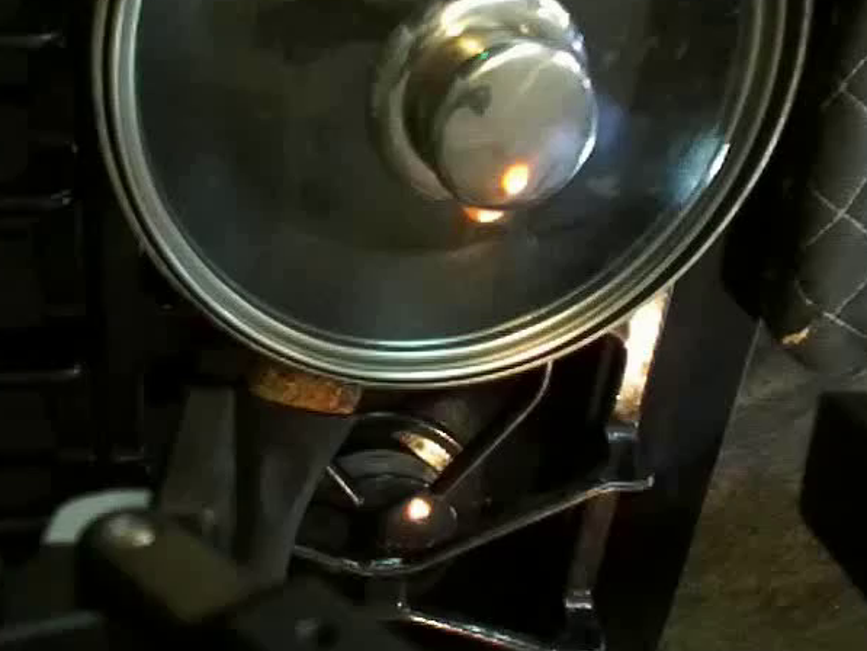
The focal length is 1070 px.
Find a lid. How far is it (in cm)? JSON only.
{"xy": [458, 12], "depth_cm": 27.5}
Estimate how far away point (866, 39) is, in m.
0.390
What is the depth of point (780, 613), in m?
0.605
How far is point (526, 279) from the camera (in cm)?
35.9
